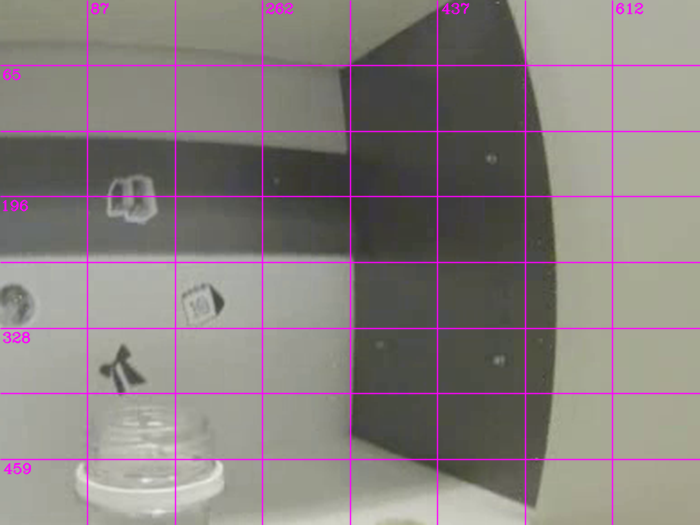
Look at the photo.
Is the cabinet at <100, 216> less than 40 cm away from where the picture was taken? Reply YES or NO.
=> NO
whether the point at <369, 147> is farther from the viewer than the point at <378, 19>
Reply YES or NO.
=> YES
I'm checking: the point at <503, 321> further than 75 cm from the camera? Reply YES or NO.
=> NO
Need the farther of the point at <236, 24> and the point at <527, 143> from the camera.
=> the point at <236, 24>
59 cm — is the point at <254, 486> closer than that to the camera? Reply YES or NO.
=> YES
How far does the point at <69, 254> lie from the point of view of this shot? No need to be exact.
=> about 47 cm
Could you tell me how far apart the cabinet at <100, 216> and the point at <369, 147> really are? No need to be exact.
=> about 29 cm
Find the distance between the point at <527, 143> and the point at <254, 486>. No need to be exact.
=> about 37 cm
